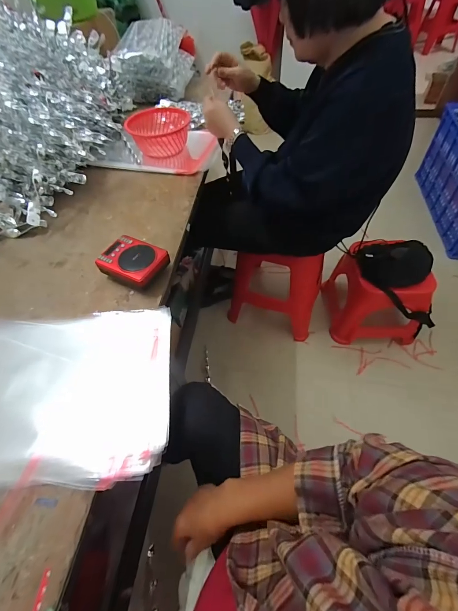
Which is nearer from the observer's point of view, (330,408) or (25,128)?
(25,128)

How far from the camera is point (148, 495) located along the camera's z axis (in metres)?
0.851

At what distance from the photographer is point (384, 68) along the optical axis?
0.570m

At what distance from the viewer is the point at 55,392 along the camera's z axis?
1.459 ft

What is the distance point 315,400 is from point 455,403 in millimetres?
566

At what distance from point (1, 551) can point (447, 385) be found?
1431mm

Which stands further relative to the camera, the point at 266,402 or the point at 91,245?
the point at 266,402

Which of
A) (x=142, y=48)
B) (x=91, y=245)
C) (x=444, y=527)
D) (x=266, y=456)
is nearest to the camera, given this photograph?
(x=444, y=527)

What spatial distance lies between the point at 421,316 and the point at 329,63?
93.6 cm

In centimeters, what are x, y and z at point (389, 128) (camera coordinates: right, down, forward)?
(35.6, -39.5, 63.2)

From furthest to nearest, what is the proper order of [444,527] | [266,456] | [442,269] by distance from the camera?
1. [442,269]
2. [266,456]
3. [444,527]

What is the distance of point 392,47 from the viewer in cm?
55.0

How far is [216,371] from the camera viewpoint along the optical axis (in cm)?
143.3

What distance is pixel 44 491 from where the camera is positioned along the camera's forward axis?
1.217ft

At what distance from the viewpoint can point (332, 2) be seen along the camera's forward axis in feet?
1.682

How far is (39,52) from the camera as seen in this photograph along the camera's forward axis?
29.19 inches

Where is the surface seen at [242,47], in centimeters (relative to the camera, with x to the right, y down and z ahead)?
(10.8, -200.7, 221.0)

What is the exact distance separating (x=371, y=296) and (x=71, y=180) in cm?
106.7

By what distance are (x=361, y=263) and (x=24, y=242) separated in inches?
42.36

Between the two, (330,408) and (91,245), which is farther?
(330,408)

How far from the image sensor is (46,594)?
1.021 ft

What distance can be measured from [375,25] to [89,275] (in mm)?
735

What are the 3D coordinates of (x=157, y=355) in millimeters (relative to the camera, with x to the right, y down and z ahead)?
(-113, 79, 450)
